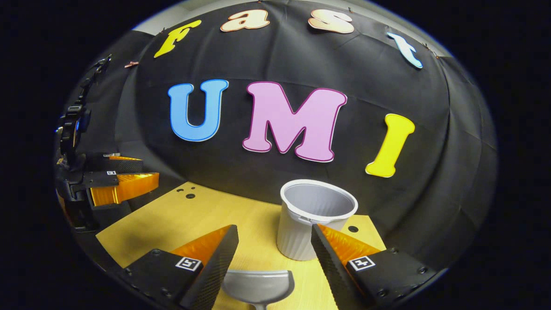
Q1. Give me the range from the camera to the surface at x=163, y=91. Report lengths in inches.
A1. Roughly 20 inches.

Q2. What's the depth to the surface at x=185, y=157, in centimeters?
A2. Close to 66 centimeters.

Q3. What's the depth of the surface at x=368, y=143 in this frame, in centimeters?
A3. 50 centimeters or so.

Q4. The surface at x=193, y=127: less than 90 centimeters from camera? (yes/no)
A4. yes

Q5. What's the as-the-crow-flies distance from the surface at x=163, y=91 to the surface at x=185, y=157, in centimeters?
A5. Somewhere around 42 centimeters.

